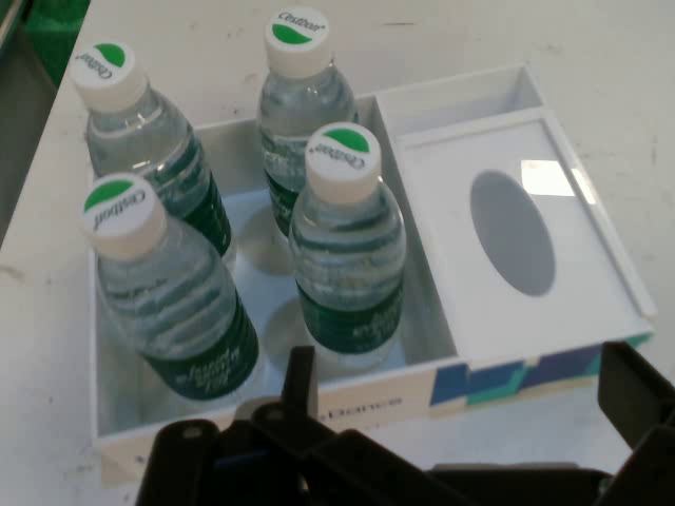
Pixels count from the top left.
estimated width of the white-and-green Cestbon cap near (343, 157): 3.0 cm.
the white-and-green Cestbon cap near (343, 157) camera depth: 26.2 cm.
